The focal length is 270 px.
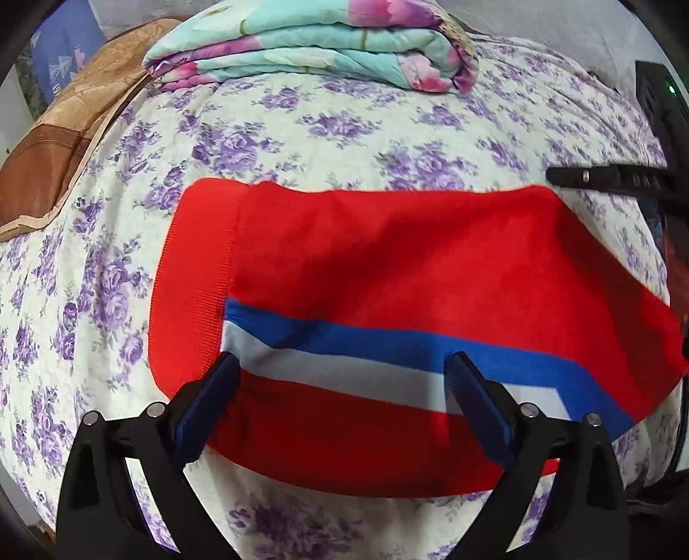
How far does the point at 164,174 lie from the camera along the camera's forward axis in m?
0.17

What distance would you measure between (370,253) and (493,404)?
0.276ft

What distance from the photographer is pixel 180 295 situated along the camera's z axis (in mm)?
100

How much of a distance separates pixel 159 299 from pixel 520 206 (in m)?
0.22

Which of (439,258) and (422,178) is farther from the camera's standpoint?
(422,178)

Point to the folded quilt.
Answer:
(310, 48)

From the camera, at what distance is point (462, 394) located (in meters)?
0.09

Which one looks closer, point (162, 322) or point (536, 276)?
point (162, 322)

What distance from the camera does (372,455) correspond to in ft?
0.32

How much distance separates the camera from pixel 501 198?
0.15 metres

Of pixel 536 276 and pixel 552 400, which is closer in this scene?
pixel 552 400

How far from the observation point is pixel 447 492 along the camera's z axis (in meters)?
0.09

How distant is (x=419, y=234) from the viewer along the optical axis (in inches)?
5.18

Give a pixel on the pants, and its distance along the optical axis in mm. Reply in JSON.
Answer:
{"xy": [388, 280], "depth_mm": 126}

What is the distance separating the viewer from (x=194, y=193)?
0.11 metres

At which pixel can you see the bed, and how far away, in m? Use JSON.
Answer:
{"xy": [302, 129], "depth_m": 0.193}

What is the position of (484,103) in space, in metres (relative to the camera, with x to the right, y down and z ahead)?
(0.187, -0.237, 0.251)

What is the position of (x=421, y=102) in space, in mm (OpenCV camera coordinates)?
(84, -191, 223)

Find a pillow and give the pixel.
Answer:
(65, 142)

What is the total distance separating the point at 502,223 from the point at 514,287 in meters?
0.04

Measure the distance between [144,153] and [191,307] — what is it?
204 mm
